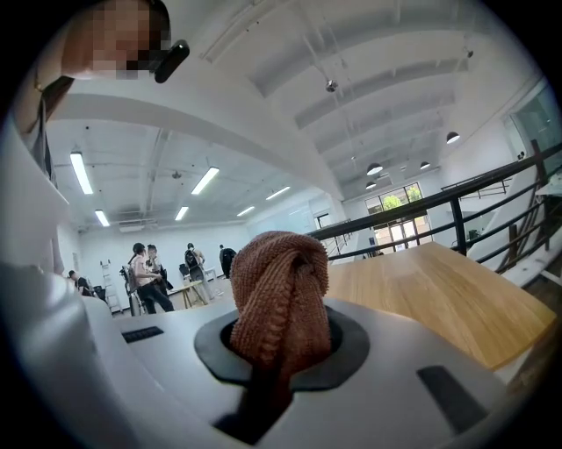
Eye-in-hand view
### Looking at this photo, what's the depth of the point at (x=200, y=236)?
638.6 centimeters

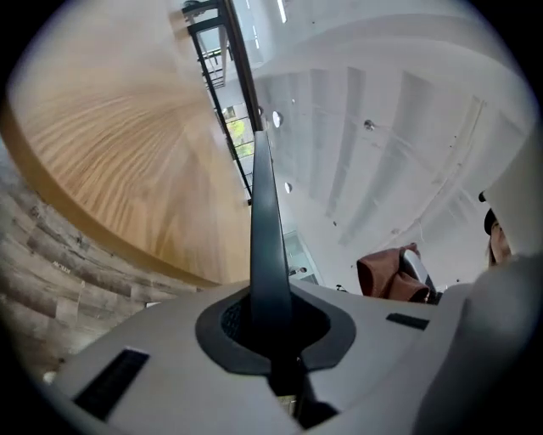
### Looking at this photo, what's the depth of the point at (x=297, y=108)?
438.1 centimeters

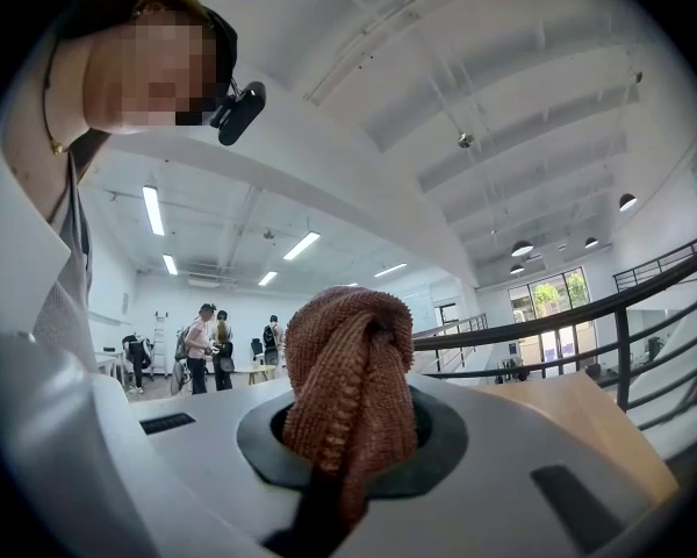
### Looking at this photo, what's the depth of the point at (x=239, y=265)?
578.0 centimeters

